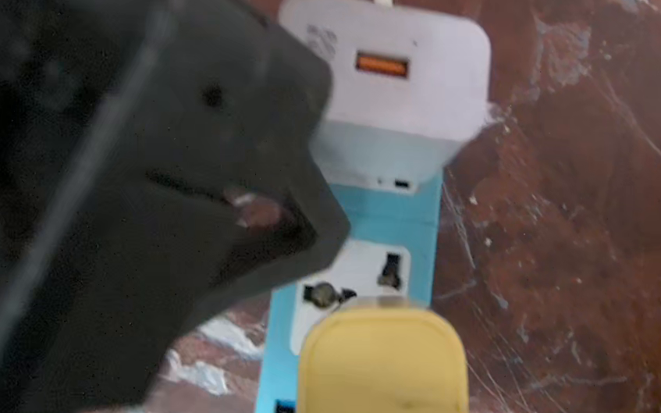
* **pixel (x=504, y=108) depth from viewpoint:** 20.0 centimetres.
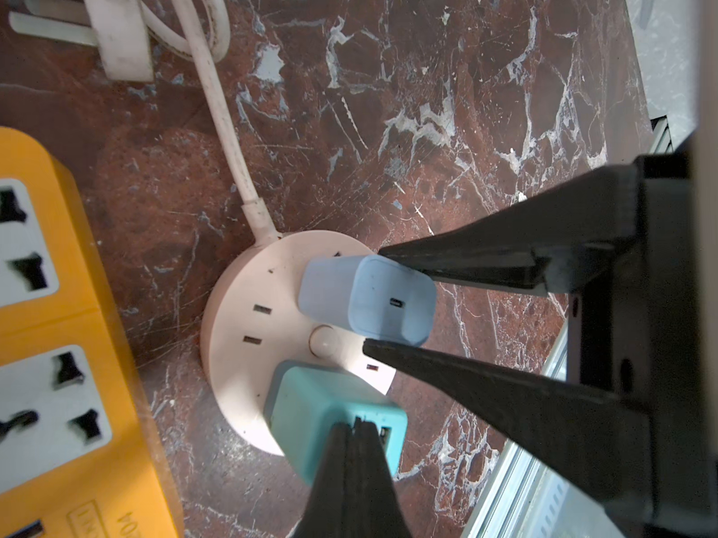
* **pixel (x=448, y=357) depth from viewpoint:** 9.3 centimetres.
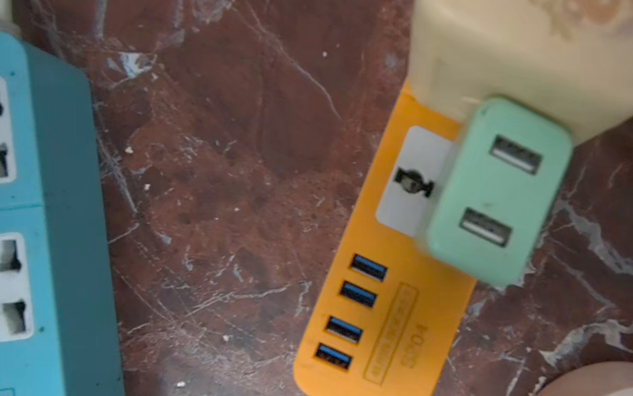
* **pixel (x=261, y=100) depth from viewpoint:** 19.0 centimetres.
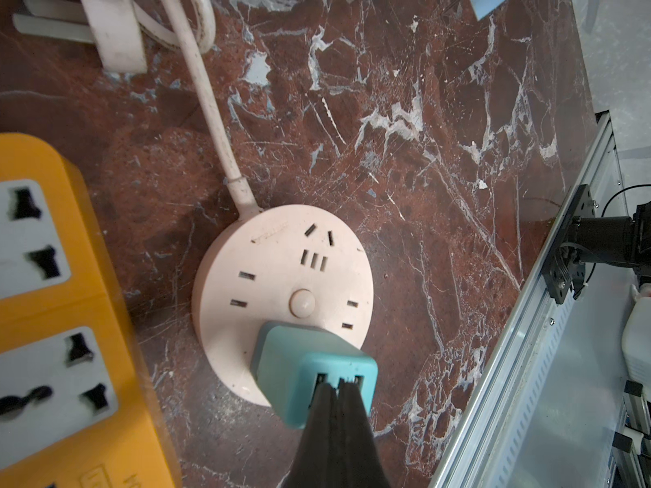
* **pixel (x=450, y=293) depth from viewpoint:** 26.1 centimetres.
